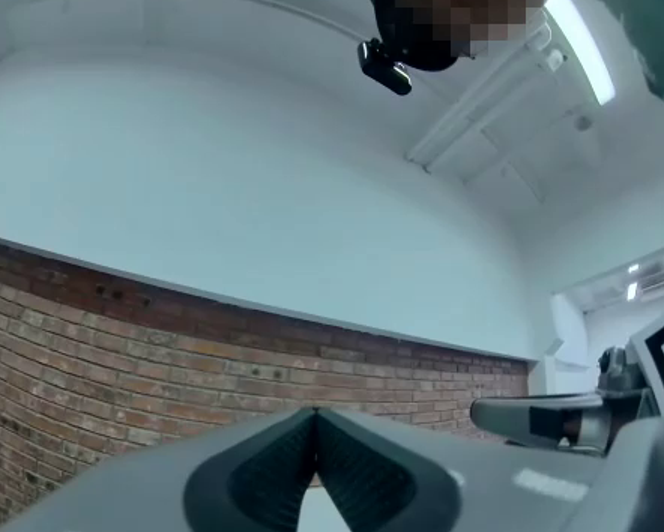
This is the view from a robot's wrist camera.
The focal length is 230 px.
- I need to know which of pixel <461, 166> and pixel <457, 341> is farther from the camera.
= pixel <461, 166>
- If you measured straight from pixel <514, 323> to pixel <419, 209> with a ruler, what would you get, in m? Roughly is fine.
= 1.2
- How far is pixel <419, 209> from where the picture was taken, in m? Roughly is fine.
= 1.3
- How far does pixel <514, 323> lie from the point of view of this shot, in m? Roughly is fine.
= 1.5
